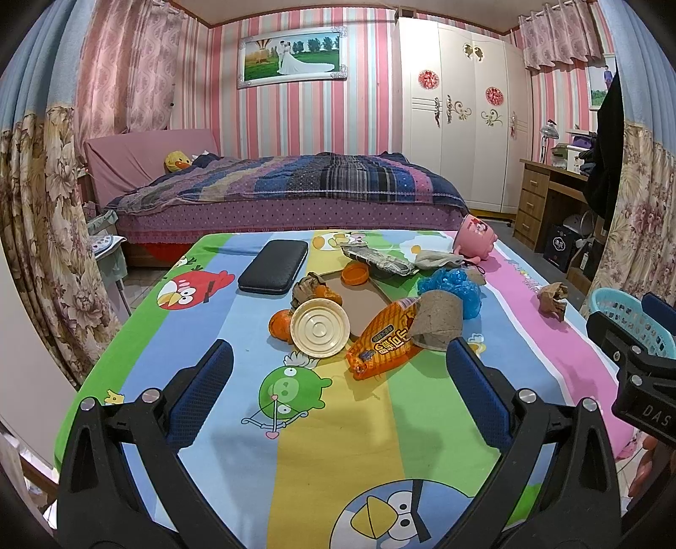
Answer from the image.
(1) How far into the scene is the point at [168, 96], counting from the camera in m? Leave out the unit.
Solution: 1.738
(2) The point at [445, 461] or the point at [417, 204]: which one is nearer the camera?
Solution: point at [445, 461]
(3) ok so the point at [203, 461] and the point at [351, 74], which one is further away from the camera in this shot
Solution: point at [351, 74]
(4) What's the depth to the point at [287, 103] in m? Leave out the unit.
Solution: 2.599
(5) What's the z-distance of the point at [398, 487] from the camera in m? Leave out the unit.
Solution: 0.134
